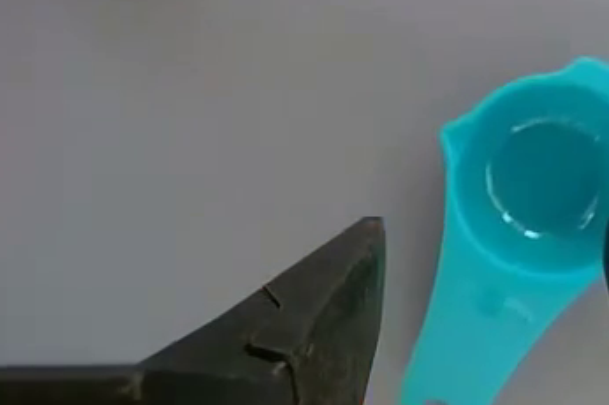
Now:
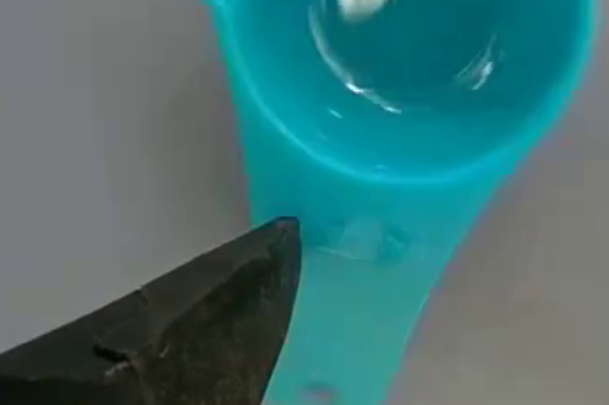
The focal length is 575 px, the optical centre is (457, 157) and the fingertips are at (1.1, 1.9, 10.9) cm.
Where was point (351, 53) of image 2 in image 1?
[507, 196]
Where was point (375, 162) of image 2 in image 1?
[512, 261]
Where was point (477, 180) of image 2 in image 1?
[572, 282]
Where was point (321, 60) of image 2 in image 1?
[488, 197]
